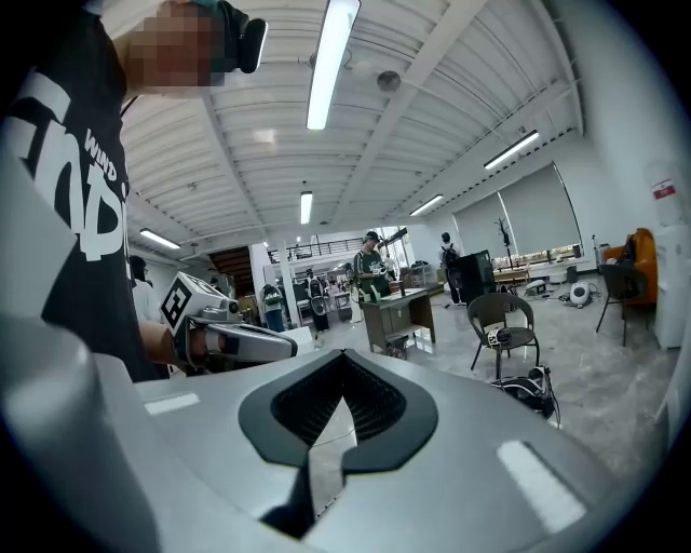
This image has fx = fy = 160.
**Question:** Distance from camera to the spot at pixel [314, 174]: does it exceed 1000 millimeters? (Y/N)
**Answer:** Y

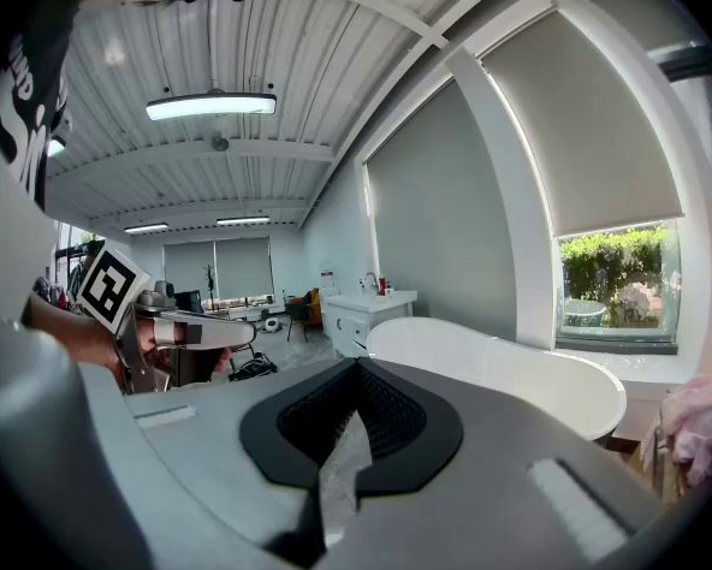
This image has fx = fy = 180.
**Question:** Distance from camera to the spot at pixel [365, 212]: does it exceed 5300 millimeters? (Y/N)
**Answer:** N

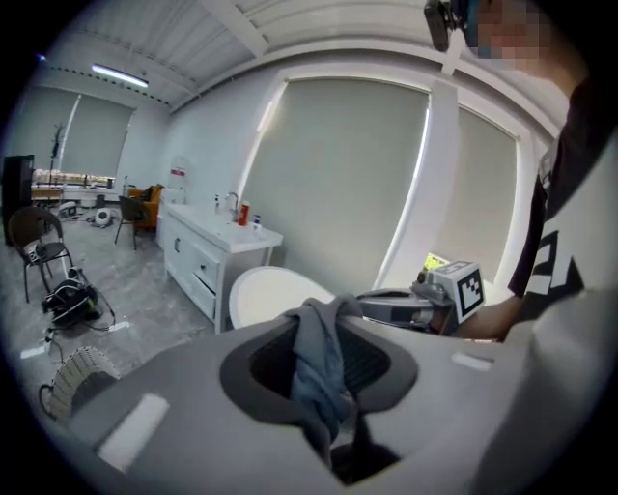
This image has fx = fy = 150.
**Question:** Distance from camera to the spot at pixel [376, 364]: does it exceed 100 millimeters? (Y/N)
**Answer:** N

